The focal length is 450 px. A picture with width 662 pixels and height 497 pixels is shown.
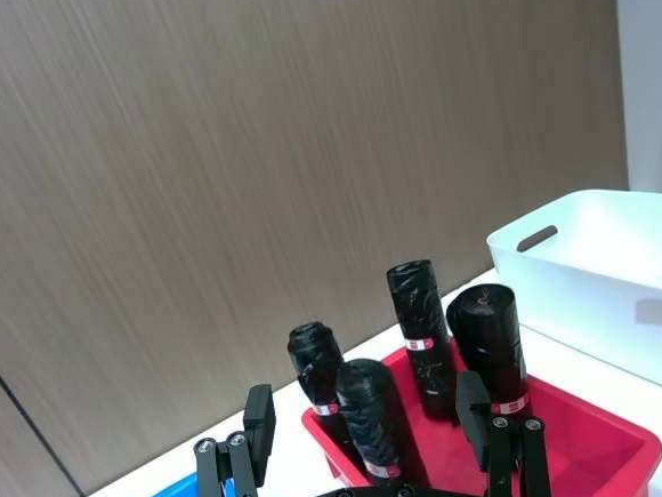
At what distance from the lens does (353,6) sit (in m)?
0.552

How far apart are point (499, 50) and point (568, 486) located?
57.4 centimetres

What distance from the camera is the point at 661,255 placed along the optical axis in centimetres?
53.8

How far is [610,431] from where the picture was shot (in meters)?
0.322

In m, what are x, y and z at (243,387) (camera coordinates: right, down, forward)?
(-0.113, 0.181, 0.587)

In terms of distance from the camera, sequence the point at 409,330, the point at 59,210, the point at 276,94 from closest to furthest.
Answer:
the point at 409,330 < the point at 59,210 < the point at 276,94

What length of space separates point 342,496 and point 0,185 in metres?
0.466

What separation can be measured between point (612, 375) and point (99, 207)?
561mm

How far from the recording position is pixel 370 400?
0.291m

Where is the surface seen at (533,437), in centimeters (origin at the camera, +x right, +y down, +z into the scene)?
(6.8, 6.3, 14.8)

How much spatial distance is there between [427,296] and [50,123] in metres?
0.407

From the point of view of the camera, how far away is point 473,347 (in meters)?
0.339

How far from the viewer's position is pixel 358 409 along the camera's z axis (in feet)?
0.959

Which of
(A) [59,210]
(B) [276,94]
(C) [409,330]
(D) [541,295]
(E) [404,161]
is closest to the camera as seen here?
(C) [409,330]

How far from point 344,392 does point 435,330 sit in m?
0.168

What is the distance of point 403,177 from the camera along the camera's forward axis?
2.061ft

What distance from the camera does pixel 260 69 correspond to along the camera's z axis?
52.1 cm

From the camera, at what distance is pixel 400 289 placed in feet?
1.386

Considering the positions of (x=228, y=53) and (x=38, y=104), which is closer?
(x=38, y=104)

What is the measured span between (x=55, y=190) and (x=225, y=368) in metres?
0.279

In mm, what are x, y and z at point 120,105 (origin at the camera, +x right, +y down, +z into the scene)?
(-219, -149, 471)

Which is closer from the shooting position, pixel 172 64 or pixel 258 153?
pixel 172 64
